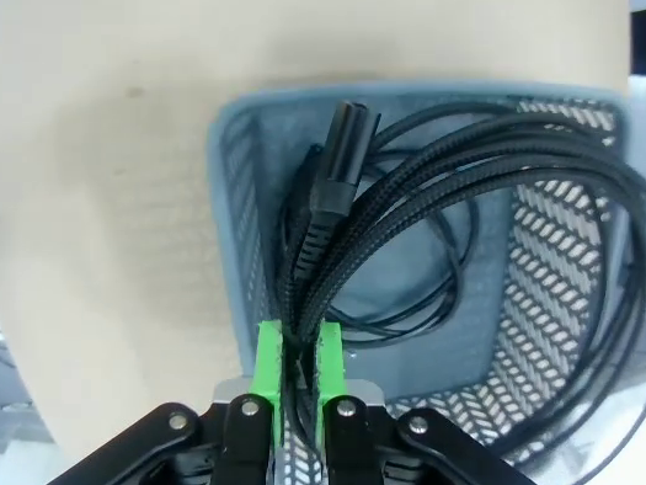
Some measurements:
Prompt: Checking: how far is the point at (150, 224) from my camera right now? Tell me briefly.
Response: Looks like 32.0 cm.

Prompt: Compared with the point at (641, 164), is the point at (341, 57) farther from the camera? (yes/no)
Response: no

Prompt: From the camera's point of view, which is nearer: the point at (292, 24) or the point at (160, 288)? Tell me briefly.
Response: I'd say the point at (292, 24).

